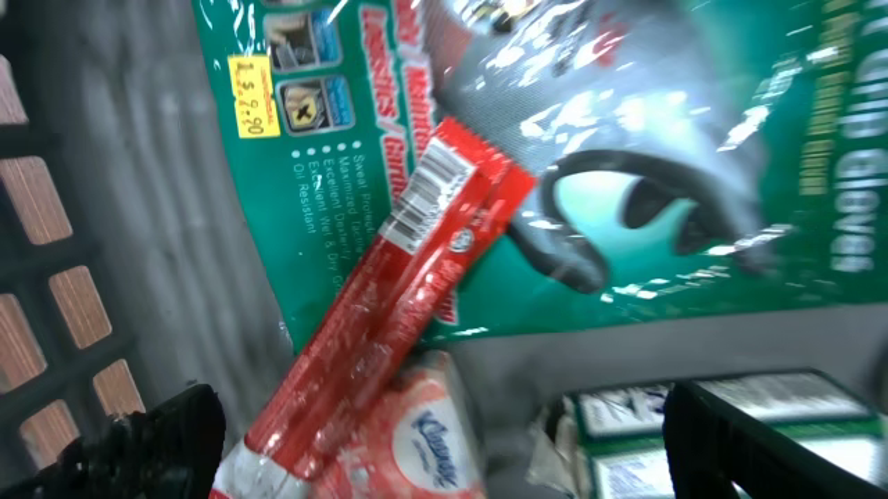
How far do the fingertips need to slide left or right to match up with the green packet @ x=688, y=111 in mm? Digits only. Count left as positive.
-69
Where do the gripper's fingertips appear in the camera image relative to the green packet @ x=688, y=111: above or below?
below
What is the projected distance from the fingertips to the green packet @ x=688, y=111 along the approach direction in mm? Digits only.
60
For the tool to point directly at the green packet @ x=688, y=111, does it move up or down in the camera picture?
up
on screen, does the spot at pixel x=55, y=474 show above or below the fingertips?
below
